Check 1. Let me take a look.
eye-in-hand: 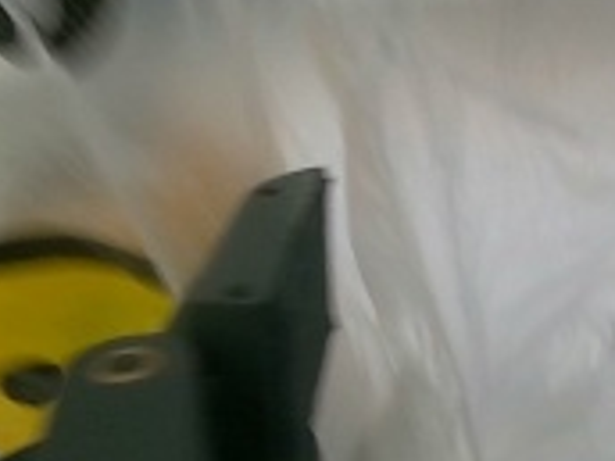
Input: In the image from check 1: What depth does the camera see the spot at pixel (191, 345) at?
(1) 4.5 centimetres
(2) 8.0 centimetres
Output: (2) 8.0 centimetres
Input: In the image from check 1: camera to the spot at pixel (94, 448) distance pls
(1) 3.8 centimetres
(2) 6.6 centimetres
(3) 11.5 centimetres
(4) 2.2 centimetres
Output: (2) 6.6 centimetres
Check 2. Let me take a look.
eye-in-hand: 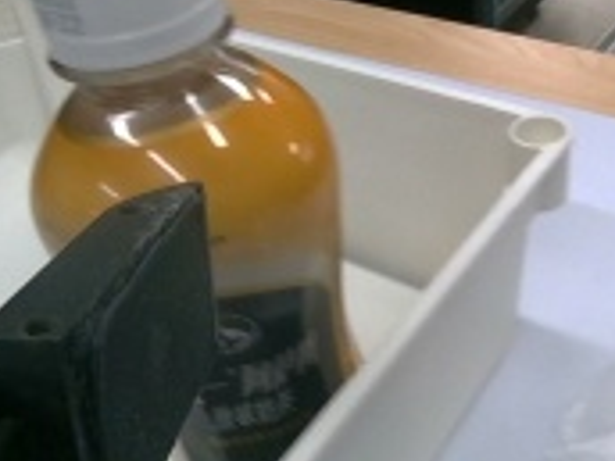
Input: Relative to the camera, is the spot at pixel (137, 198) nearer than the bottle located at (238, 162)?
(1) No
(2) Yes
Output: (2) Yes
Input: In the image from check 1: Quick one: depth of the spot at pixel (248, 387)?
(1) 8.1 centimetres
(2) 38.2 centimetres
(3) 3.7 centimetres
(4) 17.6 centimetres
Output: (1) 8.1 centimetres
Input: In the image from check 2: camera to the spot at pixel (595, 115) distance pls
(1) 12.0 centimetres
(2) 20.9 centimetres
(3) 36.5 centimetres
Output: (3) 36.5 centimetres
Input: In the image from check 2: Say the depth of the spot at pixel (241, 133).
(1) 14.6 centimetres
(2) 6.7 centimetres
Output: (1) 14.6 centimetres
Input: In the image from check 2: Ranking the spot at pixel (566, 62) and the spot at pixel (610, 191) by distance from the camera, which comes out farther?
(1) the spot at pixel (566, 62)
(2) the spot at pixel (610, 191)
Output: (1) the spot at pixel (566, 62)
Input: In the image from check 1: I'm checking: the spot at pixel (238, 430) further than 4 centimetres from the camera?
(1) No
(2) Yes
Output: (2) Yes
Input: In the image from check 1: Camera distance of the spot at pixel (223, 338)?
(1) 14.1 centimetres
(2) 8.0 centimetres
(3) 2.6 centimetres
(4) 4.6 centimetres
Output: (2) 8.0 centimetres
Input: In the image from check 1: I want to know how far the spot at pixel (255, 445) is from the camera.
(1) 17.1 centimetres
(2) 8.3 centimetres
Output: (2) 8.3 centimetres
